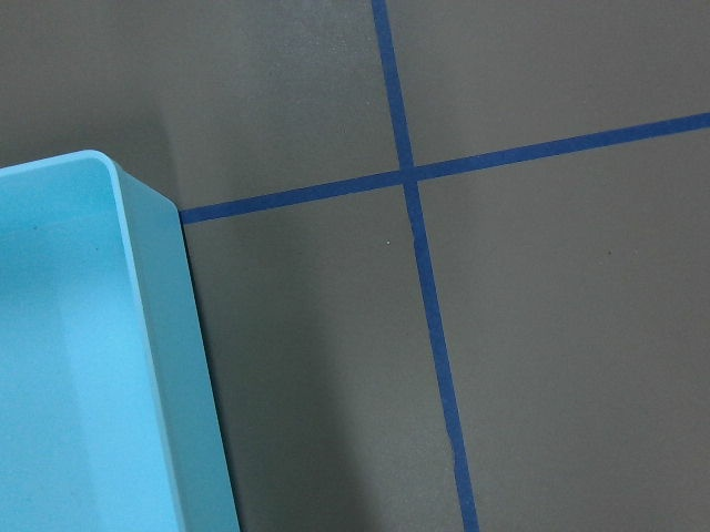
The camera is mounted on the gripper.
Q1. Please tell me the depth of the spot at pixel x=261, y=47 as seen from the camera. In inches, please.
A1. 14.4 inches

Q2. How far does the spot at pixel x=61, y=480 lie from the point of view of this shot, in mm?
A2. 368 millimetres

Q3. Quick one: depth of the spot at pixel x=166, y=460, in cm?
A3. 26.1 centimetres

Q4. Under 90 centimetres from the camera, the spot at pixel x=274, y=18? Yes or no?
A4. yes

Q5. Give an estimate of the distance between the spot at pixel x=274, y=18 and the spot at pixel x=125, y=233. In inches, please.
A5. 7.9 inches

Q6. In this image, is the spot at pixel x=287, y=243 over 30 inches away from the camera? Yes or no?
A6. no

